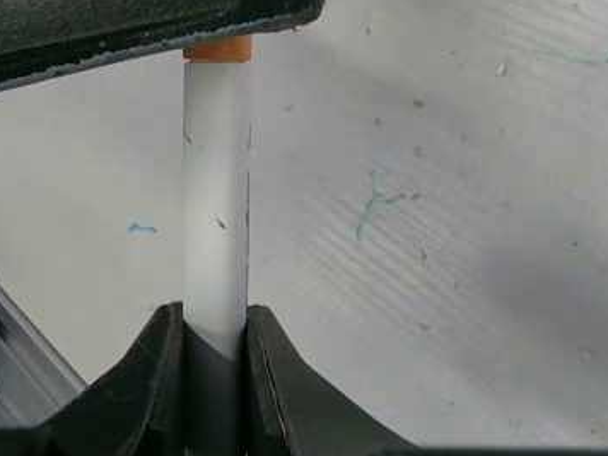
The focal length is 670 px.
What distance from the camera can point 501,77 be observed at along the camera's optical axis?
0.22 metres

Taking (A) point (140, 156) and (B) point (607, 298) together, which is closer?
(B) point (607, 298)

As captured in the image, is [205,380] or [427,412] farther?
[427,412]

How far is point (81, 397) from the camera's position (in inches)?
3.52

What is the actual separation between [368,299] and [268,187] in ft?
0.19

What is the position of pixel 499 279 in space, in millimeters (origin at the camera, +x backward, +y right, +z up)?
(-224, 62, -16)

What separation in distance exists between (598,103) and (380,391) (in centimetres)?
11.8

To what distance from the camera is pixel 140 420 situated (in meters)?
0.08

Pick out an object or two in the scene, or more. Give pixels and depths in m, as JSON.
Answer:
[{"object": "white pen", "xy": [216, 200], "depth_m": 0.118}]

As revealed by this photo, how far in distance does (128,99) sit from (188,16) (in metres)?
0.21

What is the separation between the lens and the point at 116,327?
304mm

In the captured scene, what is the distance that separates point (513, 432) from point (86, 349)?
193mm

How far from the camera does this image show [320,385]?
97 mm

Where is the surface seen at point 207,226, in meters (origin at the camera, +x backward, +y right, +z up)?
(-0.119, -0.017, 0.000)

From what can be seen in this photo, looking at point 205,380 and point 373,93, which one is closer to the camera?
point 205,380

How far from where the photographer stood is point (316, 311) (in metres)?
0.26

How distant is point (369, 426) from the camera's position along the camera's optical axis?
84 millimetres

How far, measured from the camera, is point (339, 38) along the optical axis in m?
0.25
